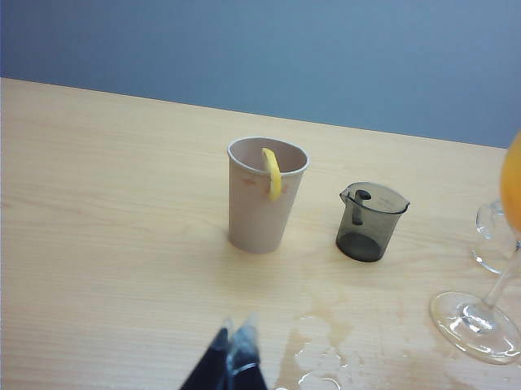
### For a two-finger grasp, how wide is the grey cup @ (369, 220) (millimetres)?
Somewhere near 50 mm.

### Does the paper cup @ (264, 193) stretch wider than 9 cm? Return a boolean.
False

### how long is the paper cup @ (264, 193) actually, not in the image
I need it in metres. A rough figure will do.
I make the paper cup @ (264, 193) about 0.11 m.

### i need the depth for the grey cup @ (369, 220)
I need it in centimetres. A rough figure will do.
Depth: 34 cm.

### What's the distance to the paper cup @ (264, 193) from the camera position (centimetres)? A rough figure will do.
Roughly 30 cm.

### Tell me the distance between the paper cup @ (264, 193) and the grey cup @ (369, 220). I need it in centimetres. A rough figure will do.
I get 11 cm.

